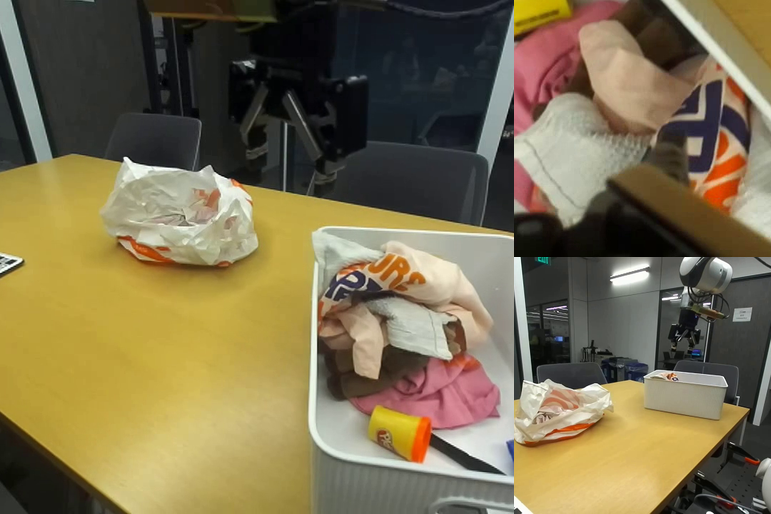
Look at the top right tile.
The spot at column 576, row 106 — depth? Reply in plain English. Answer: 34.5 centimeters from the camera.
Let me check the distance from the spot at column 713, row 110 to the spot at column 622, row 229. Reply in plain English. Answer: Roughly 19.2 centimeters in a straight line.
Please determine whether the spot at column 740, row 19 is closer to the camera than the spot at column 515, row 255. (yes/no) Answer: no
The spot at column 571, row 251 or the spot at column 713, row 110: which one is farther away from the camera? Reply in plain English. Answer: The spot at column 713, row 110 is further.
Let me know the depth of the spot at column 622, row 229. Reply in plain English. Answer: Estimated at 11.4 centimeters.
